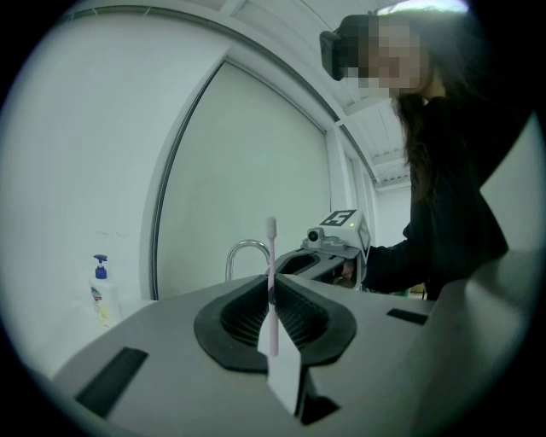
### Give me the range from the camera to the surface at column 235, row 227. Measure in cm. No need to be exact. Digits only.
66

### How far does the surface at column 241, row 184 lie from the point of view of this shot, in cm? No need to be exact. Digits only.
71

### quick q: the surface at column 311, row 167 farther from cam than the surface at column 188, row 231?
Yes.

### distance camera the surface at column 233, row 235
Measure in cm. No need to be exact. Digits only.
65

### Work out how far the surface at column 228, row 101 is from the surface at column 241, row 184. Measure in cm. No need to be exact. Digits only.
64

